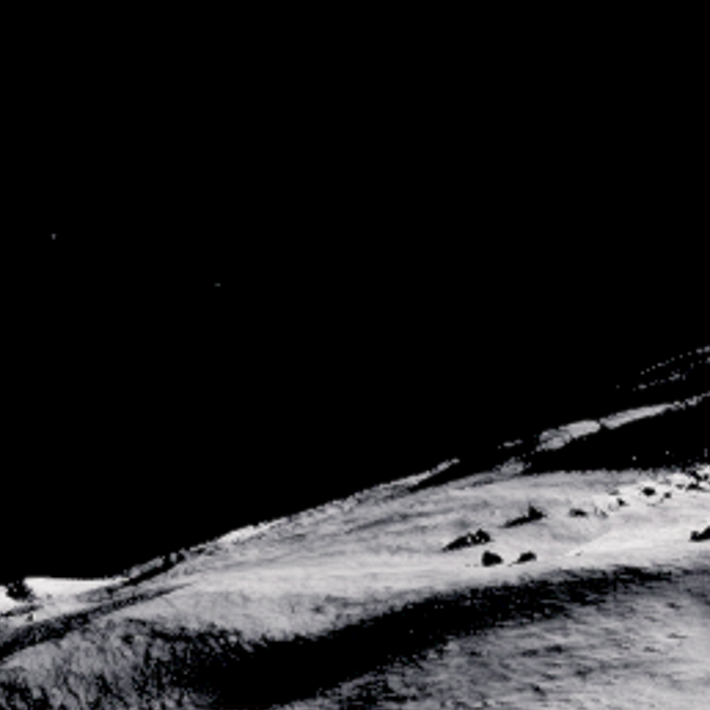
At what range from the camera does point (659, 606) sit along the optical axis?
68929mm

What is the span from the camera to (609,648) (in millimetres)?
61074

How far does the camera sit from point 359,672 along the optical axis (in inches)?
3038

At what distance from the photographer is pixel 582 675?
56012 millimetres

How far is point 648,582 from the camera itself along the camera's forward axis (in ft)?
247

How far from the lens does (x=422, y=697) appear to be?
61541mm

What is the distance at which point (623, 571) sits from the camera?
3141 inches

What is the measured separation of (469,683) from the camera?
200 ft

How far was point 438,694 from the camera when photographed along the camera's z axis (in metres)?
60.7
